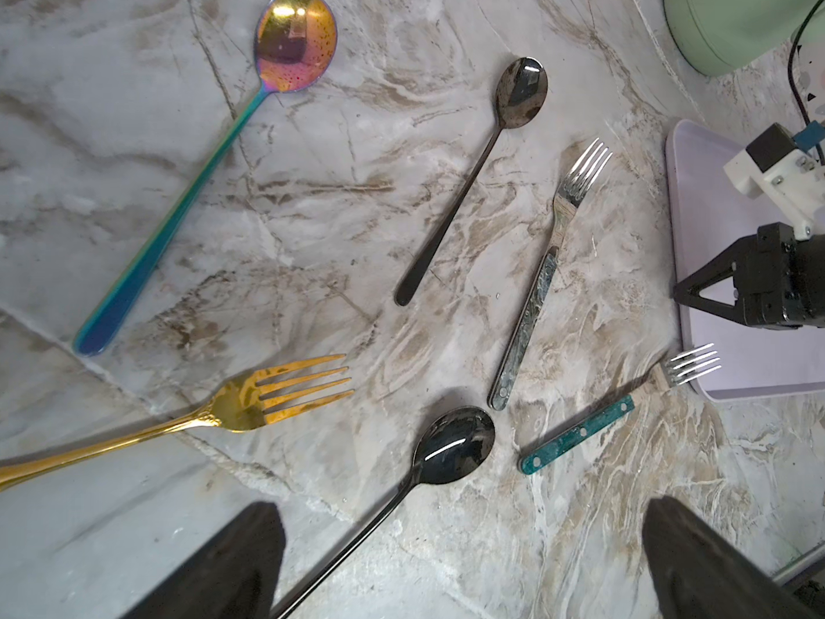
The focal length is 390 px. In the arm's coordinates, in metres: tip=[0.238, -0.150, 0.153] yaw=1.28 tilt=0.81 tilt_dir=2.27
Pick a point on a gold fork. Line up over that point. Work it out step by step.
Gold fork: pixel (242, 406)
Going straight down, the gripper lands at: (338, 440)
Offset right in the picture ≈ -0.048 m
Offset up in the picture ≈ 0.019 m
Picture right, in the arm's axes = (cos(yaw), sin(yaw)) = (cos(1.28), sin(1.28)) = (0.287, 0.958)
Picture up, in the arm's axes = (-sin(yaw), cos(yaw)) = (-0.958, 0.287)
Move = offset right * picture right + offset up * picture up = -0.048 * (0.287, 0.958) + 0.019 * (-0.958, 0.287) = (-0.032, -0.041) m
Target = tip + move = (0.238, -0.150) + (-0.032, -0.041) = (0.206, -0.191) m
Length of the move = sqrt((-0.032)^2 + (-0.041)^2) = 0.052 m
Lined up already (within 0.02 m)? 0.052 >= 0.02, so no
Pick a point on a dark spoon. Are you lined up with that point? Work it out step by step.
Dark spoon: pixel (521, 89)
Going straight down, the gripper lands at: (338, 440)
Offset right in the picture ≈ 0.117 m
Offset up in the picture ≈ 0.231 m
Picture right, in the arm's axes = (cos(yaw), sin(yaw)) = (cos(1.28), sin(1.28)) = (0.287, 0.958)
Picture up, in the arm's axes = (-sin(yaw), cos(yaw)) = (-0.958, 0.287)
Move = offset right * picture right + offset up * picture up = 0.117 * (0.287, 0.958) + 0.231 * (-0.958, 0.287) = (-0.188, 0.178) m
Target = tip + move = (0.238, -0.150) + (-0.188, 0.178) = (0.050, 0.028) m
Length of the move = sqrt((-0.188)^2 + 0.178^2) = 0.259 m
Lined up (within 0.02 m)? 0.259 >= 0.02, so no
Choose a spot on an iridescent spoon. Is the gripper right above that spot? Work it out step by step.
Iridescent spoon: pixel (296, 31)
Going straight down, the gripper lands at: (338, 440)
Offset right in the picture ≈ -0.039 m
Offset up in the picture ≈ 0.207 m
Picture right, in the arm's axes = (cos(yaw), sin(yaw)) = (cos(1.28), sin(1.28)) = (0.287, 0.958)
Picture up, in the arm's axes = (-sin(yaw), cos(yaw)) = (-0.958, 0.287)
Move = offset right * picture right + offset up * picture up = -0.039 * (0.287, 0.958) + 0.207 * (-0.958, 0.287) = (-0.209, 0.022) m
Target = tip + move = (0.238, -0.150) + (-0.209, 0.022) = (0.029, -0.128) m
Length of the move = sqrt((-0.209)^2 + 0.022^2) = 0.210 m
Lined up (within 0.02 m)? 0.210 >= 0.02, so no
